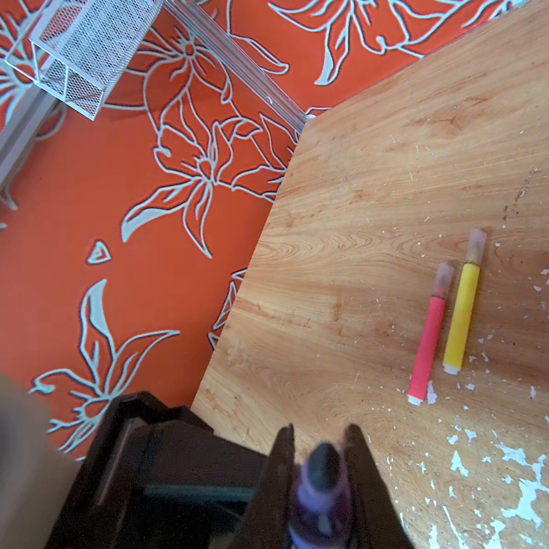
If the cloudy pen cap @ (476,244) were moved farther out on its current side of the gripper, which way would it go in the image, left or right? right
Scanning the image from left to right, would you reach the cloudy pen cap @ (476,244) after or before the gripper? after
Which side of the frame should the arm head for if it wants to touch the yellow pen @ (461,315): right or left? right
